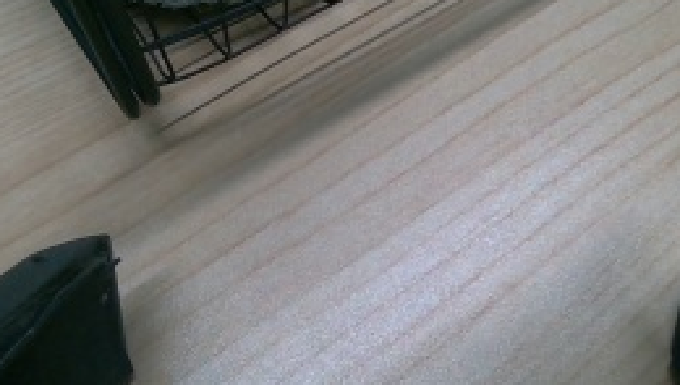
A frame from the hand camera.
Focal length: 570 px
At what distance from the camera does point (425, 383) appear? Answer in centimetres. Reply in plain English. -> The depth is 9.6 centimetres.
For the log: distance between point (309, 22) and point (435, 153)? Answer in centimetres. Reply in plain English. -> It comes to 4.6 centimetres.
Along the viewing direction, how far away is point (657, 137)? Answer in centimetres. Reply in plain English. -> Roughly 12.1 centimetres.
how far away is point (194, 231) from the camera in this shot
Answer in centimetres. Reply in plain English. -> Roughly 11.0 centimetres from the viewpoint.
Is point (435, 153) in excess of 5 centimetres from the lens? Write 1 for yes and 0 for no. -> 1
